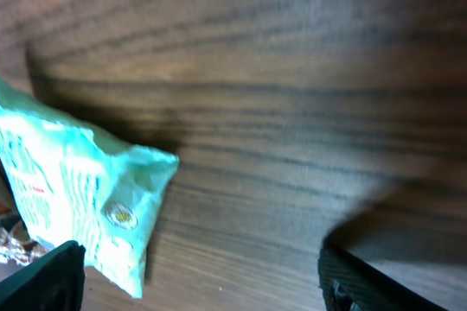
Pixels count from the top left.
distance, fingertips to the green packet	1.9 inches
